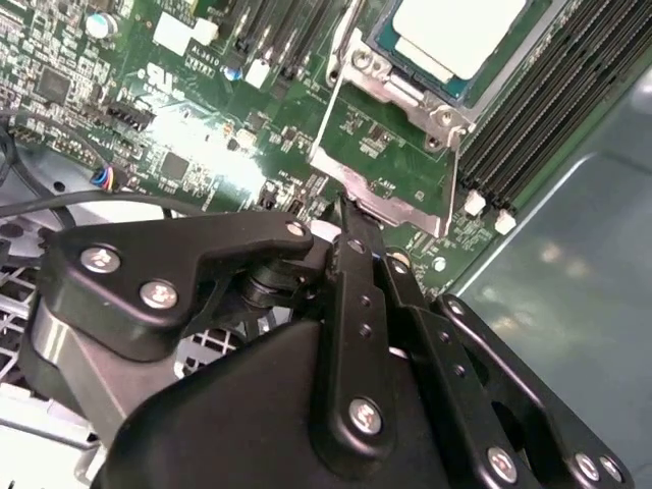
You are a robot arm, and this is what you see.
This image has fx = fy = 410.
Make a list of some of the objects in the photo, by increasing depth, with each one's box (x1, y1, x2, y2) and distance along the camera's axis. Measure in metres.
- silver capacitor: [86, 12, 118, 40], 0.156 m
- black memory slot: [236, 0, 278, 55], 0.161 m
- black memory slot: [269, 0, 304, 64], 0.164 m
- black memory slot: [281, 0, 335, 79], 0.169 m
- black chip: [35, 67, 71, 105], 0.173 m
- black cable: [0, 109, 111, 168], 0.173 m
- black memory slot: [487, 2, 652, 195], 0.179 m
- black memory slot: [475, 0, 631, 188], 0.181 m
- black chip: [248, 113, 266, 132], 0.184 m
- black memory slot: [502, 17, 652, 204], 0.186 m
- black memory slot: [460, 0, 607, 183], 0.188 m
- green circuit board: [0, 0, 495, 294], 0.188 m
- white plastic connector: [464, 189, 486, 217], 0.190 m
- black chip: [160, 152, 189, 180], 0.193 m
- white plastic connector: [495, 209, 517, 235], 0.196 m

